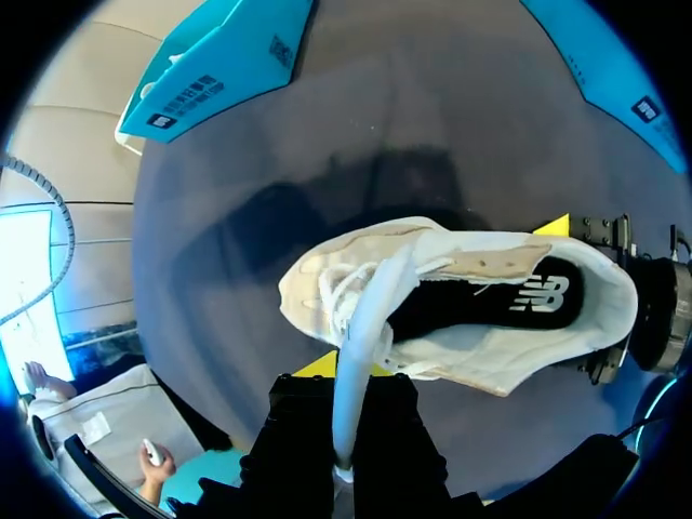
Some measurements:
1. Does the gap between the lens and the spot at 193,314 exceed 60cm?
No
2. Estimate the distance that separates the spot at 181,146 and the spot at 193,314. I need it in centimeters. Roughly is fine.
Around 33cm
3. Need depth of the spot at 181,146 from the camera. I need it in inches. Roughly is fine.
Around 13in
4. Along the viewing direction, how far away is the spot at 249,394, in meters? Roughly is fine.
Around 0.30m
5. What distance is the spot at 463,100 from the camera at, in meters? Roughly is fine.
Around 0.17m
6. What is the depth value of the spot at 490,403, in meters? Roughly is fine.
Around 0.18m
